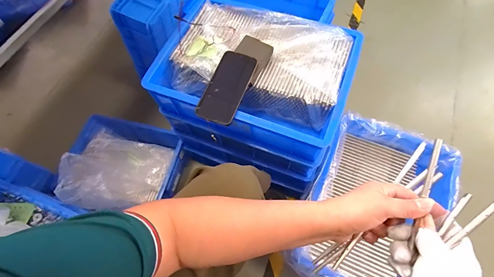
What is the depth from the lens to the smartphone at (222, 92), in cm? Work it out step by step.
Opposite edges: (242, 53), (211, 121)
Physical size across the line of sight ~ 15.0 cm
Apparent size = sqrt((242 - 211)**2 + (121 - 53)**2) = 75 px
Focal length ~ 270 px
Depth = focal length * physical size / apparent size = 270 * 15.0 / 75 = 54.0 cm
